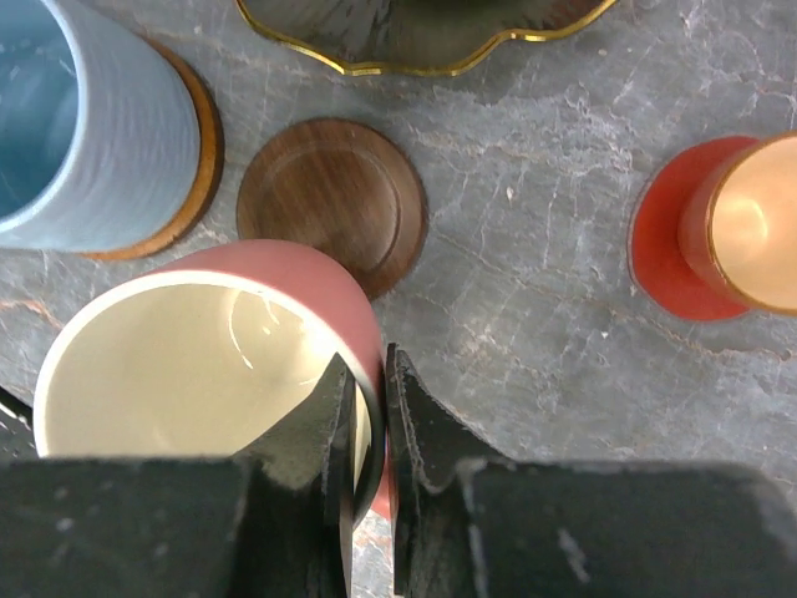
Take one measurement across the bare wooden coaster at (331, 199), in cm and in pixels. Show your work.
Actual span ≈ 8.9 cm
Edge pixels: (254, 158), (425, 239)
Apparent span = √((425 - 254)² + (239 - 158)²) = 189 px
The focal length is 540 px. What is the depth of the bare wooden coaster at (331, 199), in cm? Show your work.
Depth = focal length × actual span / apparent span = 540 × 8.9 / 189 = 25.4 cm
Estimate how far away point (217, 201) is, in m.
0.264
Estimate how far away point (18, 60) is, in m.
0.227
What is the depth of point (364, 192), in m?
0.251
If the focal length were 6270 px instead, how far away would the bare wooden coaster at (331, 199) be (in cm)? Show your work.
Depth = focal length × actual span / apparent span = 6270 × 8.9 / 189 = 295.3 cm
